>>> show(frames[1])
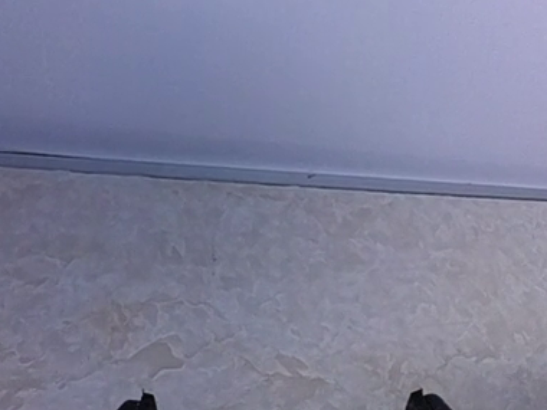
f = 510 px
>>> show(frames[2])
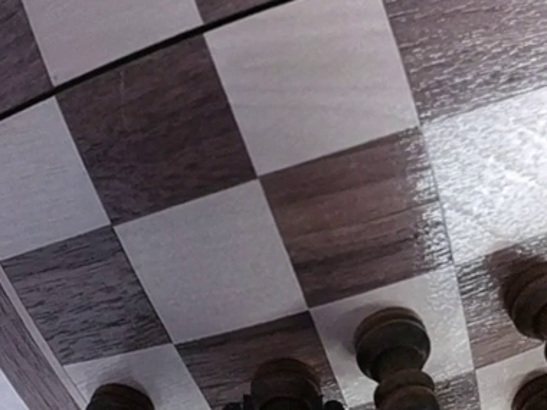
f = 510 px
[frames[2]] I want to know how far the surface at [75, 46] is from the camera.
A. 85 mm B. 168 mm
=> A
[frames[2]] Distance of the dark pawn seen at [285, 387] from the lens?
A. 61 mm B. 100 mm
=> B
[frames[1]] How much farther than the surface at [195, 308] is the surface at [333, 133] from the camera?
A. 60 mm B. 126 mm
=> B
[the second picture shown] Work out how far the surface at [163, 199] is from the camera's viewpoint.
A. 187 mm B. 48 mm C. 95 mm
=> C
